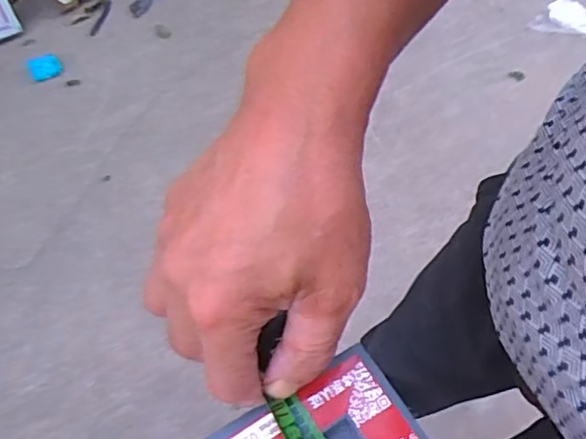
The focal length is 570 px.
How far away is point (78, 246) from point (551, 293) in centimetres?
119.5

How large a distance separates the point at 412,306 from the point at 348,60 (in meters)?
0.51

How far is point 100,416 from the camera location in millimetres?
1136

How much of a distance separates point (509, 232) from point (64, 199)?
121.7cm

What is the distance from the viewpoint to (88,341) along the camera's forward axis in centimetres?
120.4

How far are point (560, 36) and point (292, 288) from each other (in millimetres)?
1845

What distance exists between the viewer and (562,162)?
0.30 m

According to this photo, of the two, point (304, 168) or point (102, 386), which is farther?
point (102, 386)

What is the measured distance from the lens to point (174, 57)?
1.64m

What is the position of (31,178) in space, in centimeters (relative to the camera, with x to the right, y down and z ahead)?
(-64.3, -10.0, 139.6)

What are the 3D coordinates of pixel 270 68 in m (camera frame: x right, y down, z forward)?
(-0.009, -0.061, 0.229)

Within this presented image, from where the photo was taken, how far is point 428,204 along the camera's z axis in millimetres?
1424

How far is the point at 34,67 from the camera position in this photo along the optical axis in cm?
155.5

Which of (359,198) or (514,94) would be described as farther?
(514,94)

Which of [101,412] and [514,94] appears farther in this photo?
[514,94]

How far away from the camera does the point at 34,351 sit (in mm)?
1179

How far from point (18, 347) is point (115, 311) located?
0.666 ft

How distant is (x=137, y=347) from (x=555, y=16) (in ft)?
5.23

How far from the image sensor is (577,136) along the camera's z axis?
0.30 m

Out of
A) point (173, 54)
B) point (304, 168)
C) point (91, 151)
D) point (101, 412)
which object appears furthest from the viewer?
point (173, 54)

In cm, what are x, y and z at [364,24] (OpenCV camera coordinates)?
(2.8, -7.5, 22.0)

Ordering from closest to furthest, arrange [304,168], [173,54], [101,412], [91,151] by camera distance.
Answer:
1. [304,168]
2. [101,412]
3. [91,151]
4. [173,54]

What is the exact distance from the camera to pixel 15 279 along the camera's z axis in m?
1.28
